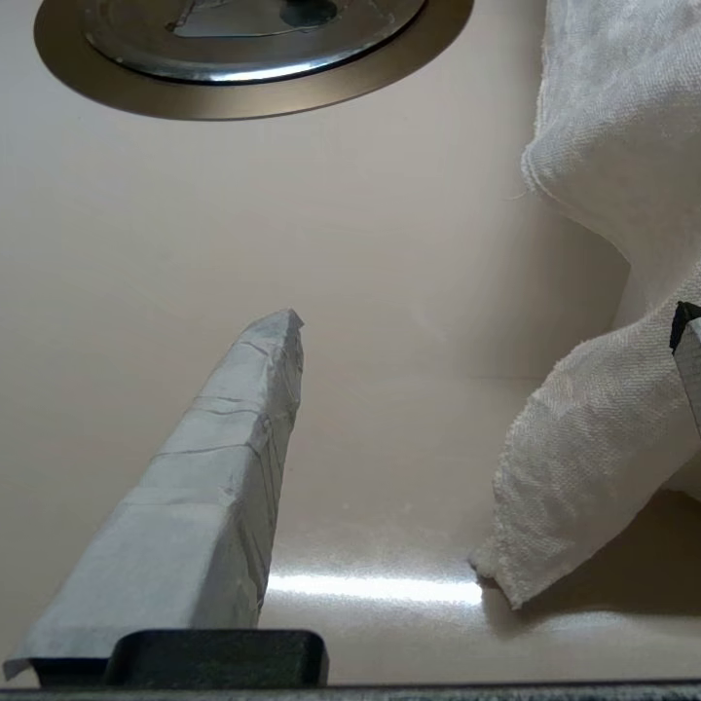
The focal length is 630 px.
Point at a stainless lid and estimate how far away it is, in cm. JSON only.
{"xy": [186, 40], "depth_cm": 39.9}
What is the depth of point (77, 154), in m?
0.352
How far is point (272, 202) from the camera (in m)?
0.326
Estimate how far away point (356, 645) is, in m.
0.203
